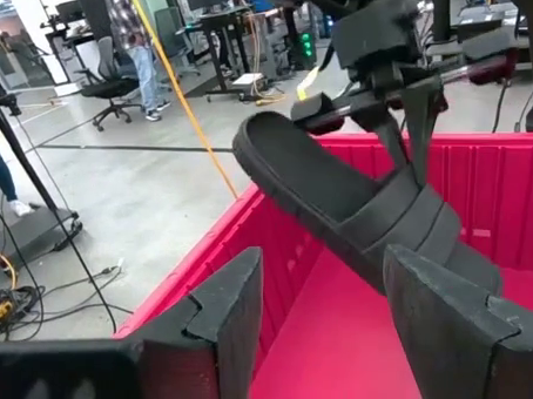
<question>The black slide @ (361,212) within 40 cm of the fingers' ends?</question>
<answer>yes</answer>
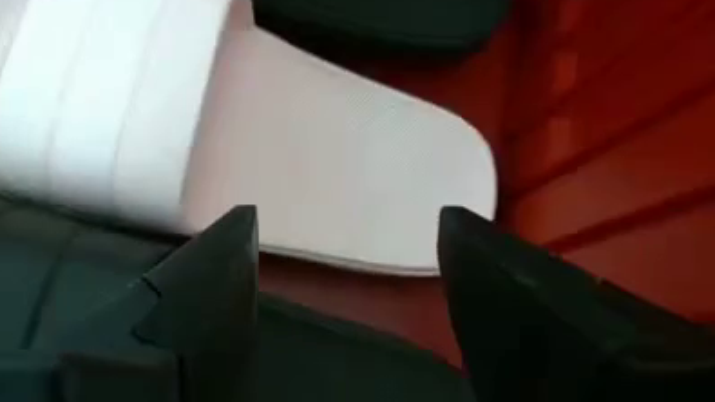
<question>The wide strap @ (104,78) within 6 cm of the fingers' ends?</question>
<answer>no</answer>
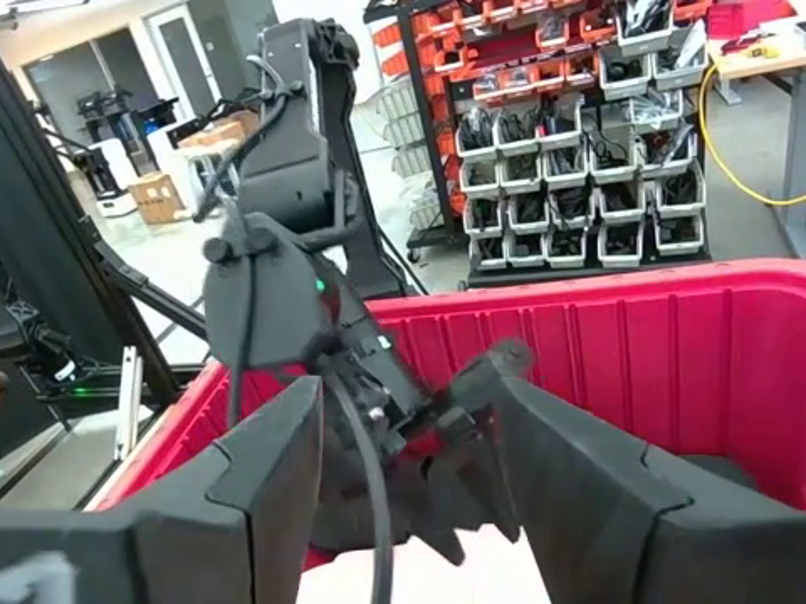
<question>The bin @ (724,354) within 50 cm of the fingers' ends?</question>
<answer>yes</answer>
